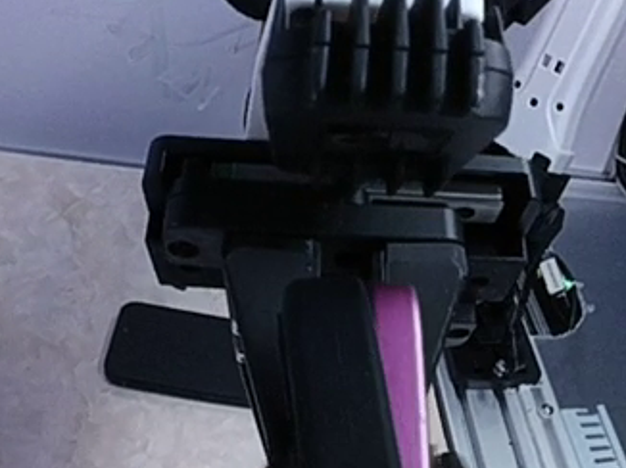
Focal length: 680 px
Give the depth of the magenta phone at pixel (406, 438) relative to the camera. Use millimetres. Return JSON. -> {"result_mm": 89}
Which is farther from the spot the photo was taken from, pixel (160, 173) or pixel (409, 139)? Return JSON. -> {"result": "pixel (160, 173)"}
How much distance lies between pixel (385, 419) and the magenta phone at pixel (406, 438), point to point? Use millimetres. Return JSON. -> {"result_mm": 6}
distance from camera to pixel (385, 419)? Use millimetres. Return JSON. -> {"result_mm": 85}
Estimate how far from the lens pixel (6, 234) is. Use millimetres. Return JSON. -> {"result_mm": 518}
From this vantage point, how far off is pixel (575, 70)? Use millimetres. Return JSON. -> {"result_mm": 416}
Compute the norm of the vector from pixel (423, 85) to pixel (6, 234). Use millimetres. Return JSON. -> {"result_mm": 483}
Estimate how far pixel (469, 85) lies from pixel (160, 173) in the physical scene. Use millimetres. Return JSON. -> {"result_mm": 83}
